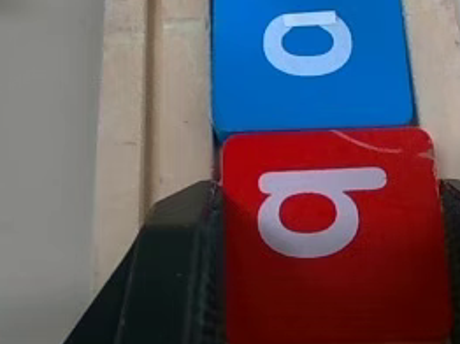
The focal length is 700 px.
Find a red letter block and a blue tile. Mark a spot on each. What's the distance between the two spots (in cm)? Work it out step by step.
Red letter block: at (336, 255), depth: about 9.0 cm
Blue tile: at (297, 65), depth: about 10.9 cm
Difference across the image: about 2.7 cm
Depth difference = 10.9 - 9.0 = 1.9 cm
Distance = sqrt(difference across the image^2 + depth difference^2) = sqrt(2.7^2 + 1.9^2) = 3.3 cm
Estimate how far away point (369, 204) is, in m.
0.093
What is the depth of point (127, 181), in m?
0.108
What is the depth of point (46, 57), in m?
0.121
